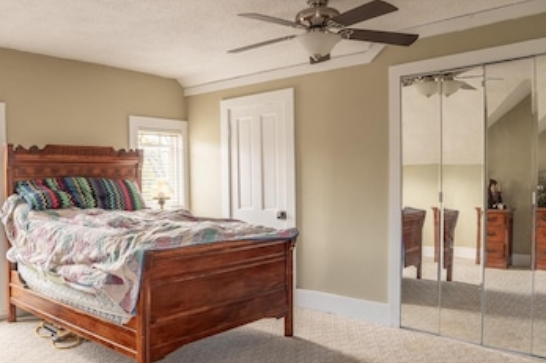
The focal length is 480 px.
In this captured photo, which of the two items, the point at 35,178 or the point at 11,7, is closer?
the point at 11,7

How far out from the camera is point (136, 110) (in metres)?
5.45

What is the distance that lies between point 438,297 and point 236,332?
5.67 ft

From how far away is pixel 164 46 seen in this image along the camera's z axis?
4502mm

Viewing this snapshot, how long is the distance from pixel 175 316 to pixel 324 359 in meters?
1.22

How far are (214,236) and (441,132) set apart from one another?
84.6 inches

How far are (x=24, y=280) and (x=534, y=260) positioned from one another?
410 centimetres

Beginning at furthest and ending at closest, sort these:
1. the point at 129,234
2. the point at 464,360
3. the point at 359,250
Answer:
the point at 359,250
the point at 464,360
the point at 129,234

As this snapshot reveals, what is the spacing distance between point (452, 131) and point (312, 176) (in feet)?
4.56

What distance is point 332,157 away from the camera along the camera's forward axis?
194 inches

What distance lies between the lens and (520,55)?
394 centimetres

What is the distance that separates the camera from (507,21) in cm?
401

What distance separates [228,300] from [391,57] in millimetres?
2610

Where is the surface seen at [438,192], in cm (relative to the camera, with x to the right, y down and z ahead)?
(134, 10, 432)

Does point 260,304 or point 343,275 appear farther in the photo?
point 343,275

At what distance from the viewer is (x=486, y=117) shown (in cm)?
409

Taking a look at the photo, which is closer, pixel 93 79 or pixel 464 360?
pixel 464 360

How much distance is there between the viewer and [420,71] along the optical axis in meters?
4.38

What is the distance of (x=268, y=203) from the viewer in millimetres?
5403

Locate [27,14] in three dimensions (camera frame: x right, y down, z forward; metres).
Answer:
(-1.85, -1.26, 3.43)

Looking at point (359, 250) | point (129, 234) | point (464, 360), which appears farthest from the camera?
point (359, 250)

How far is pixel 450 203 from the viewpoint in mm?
4258

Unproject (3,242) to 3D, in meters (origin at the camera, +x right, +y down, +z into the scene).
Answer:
(-2.54, 0.58, 4.20)
